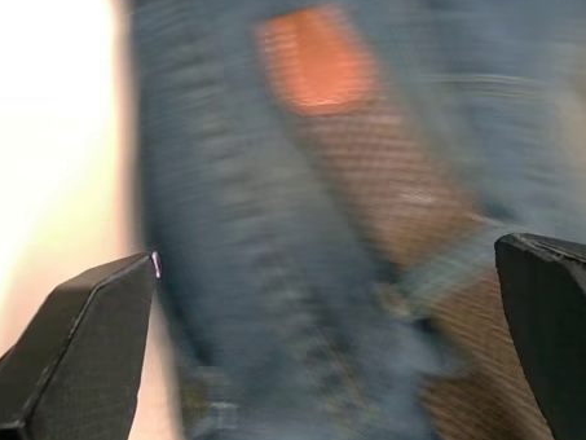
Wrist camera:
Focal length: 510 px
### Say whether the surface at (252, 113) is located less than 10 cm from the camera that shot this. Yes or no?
No.

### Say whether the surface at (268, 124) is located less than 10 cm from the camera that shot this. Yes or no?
No.

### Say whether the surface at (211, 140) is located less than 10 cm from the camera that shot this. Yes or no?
No.

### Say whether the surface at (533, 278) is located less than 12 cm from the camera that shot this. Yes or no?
Yes.

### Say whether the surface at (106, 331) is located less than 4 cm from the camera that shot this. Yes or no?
No.

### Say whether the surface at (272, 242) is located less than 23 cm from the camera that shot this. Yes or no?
Yes.

